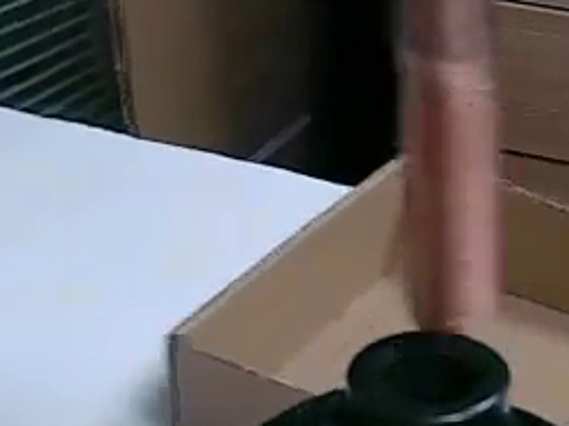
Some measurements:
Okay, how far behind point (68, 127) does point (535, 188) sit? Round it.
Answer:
About 69 cm
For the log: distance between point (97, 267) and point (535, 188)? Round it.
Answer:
About 91 cm
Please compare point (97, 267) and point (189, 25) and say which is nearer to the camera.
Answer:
Point (97, 267)
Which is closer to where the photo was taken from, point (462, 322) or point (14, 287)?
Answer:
Point (462, 322)
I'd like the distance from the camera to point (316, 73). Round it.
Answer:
About 168 cm
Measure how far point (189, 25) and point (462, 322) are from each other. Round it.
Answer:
About 128 cm
